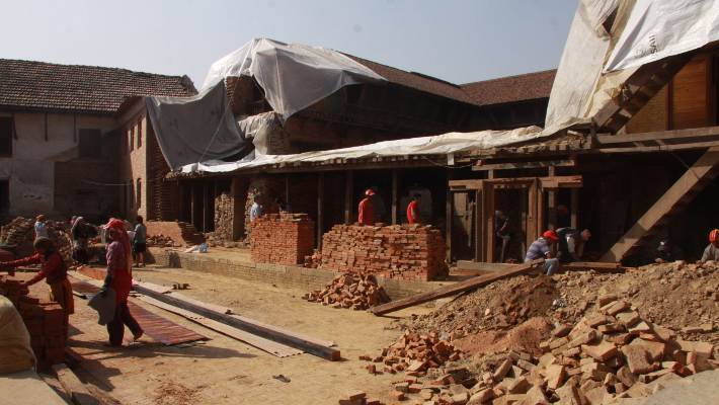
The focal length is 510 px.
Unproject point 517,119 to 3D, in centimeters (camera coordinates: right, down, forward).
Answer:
(673, -350, 2153)

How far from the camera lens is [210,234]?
19.8 meters

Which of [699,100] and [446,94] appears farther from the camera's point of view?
[446,94]

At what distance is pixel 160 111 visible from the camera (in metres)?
21.1

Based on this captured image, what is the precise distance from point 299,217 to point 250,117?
7.91 metres

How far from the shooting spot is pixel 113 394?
5.07 m

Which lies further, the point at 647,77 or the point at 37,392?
the point at 647,77

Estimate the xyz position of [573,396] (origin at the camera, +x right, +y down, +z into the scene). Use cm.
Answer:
(184, 166, 435)

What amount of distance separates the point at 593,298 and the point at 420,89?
15492mm

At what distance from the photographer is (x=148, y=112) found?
2141 cm

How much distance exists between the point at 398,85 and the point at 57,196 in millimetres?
17655

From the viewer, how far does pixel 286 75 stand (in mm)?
17469

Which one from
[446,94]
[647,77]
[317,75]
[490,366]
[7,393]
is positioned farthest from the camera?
[446,94]

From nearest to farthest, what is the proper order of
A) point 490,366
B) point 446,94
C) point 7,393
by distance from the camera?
point 7,393 → point 490,366 → point 446,94

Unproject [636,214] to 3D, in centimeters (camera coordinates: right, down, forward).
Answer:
(634, 27, 1160)

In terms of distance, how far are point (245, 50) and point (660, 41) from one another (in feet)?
49.2

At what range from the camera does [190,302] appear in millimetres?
9172

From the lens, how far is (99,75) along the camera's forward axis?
28.0 m

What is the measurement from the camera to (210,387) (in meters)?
5.33

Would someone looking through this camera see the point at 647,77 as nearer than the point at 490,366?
No

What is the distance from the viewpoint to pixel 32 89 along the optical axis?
82.9 ft

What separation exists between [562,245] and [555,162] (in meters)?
1.58

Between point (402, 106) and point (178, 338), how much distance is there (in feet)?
50.4
